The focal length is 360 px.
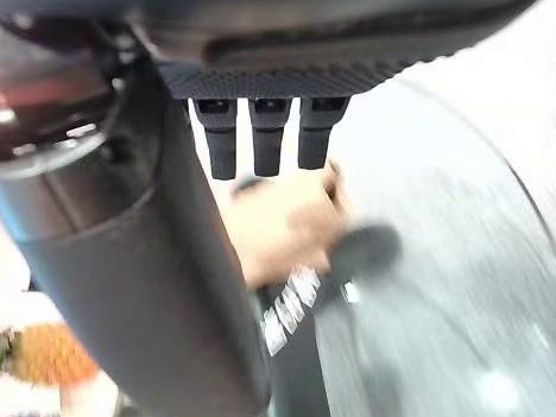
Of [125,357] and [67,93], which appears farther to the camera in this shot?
[125,357]

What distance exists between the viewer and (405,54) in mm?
60

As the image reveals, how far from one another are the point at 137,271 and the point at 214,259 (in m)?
0.02

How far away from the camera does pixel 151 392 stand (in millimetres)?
83

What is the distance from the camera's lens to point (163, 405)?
0.09m

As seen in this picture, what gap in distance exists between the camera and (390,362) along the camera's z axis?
0.29 m

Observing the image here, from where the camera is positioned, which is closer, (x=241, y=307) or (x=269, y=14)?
(x=269, y=14)

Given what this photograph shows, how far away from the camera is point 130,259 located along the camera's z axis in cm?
6.2

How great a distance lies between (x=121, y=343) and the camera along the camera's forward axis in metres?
0.07

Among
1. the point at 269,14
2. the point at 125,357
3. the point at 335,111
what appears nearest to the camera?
the point at 269,14

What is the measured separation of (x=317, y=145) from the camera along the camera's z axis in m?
0.14

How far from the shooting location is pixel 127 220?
0.06 metres

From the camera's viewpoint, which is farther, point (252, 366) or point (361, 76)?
point (252, 366)

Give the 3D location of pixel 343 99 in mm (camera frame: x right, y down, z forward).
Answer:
(19, -33, 109)

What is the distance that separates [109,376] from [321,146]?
0.10 m

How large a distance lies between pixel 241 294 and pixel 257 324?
19mm

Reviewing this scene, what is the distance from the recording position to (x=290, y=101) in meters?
0.11

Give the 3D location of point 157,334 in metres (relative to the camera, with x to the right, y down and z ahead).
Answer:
(-0.025, 0.026, 0.074)

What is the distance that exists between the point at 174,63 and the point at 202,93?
1.4cm

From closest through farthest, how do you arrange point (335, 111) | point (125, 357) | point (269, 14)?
point (269, 14), point (125, 357), point (335, 111)

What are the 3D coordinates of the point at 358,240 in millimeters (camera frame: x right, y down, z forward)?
(71, 29, 337)

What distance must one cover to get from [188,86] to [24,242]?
0.04 m
